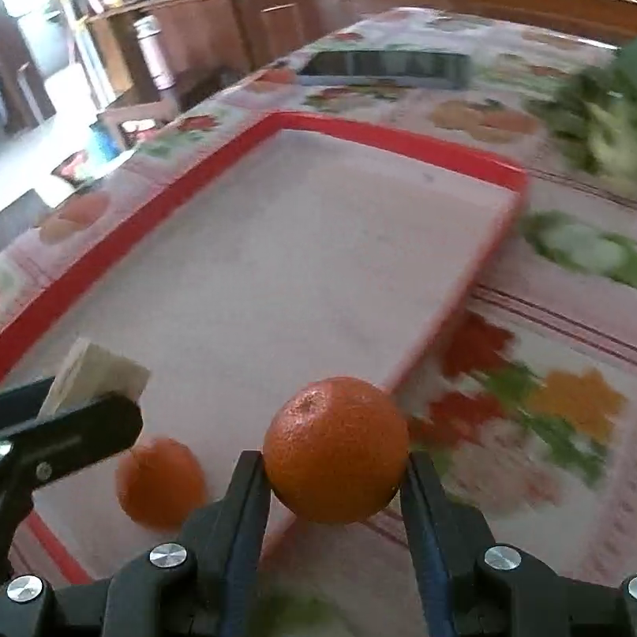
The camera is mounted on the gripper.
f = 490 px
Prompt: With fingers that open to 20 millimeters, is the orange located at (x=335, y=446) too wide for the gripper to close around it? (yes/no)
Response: yes

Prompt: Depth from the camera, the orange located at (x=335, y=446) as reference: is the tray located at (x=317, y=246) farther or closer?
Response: farther

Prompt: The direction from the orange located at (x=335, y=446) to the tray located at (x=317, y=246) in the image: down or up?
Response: up

